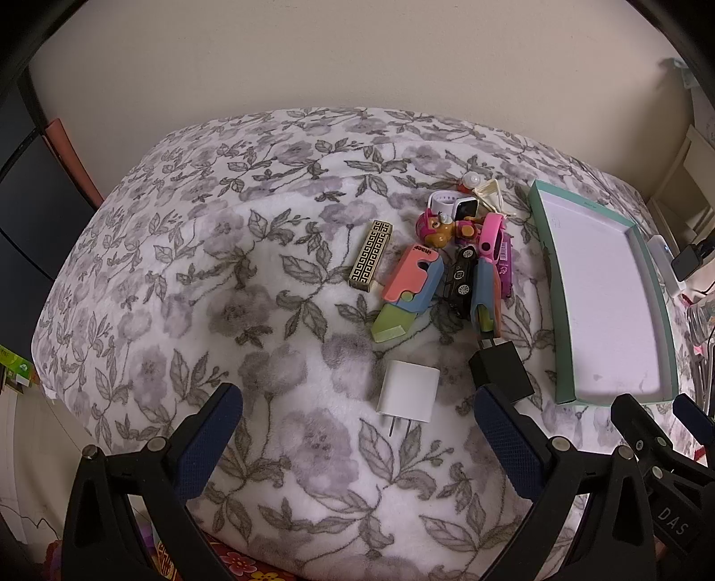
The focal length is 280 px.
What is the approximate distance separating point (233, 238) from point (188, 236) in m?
0.078

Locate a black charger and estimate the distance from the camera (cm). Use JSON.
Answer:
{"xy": [500, 368], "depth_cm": 19.3}

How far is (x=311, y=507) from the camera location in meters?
0.176

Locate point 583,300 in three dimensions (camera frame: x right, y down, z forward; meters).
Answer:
(0.264, -0.008, 0.238)

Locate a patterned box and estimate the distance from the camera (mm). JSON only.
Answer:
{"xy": [369, 255], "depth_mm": 263}

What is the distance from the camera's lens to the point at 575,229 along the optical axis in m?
0.286

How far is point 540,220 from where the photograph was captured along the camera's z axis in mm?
274

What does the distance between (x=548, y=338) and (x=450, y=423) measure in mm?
136

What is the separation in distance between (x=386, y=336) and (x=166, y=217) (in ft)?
1.263

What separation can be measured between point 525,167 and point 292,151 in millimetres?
384

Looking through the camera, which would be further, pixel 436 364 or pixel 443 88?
pixel 443 88

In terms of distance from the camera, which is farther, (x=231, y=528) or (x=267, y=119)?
(x=267, y=119)

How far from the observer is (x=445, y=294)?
0.775 ft

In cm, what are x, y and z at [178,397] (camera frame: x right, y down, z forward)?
(-17.7, 8.9, 22.0)

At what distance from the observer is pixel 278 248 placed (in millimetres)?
292

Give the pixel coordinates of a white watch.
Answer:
(448, 203)

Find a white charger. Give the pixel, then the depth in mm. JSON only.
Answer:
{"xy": [408, 391], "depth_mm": 194}

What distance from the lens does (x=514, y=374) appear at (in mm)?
189

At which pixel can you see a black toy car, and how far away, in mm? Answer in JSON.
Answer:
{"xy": [460, 282], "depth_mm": 229}

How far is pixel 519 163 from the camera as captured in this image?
0.353 metres

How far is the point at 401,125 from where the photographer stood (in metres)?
0.409

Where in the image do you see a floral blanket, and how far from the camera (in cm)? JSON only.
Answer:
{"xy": [187, 276], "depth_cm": 28.5}

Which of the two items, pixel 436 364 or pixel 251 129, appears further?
pixel 251 129
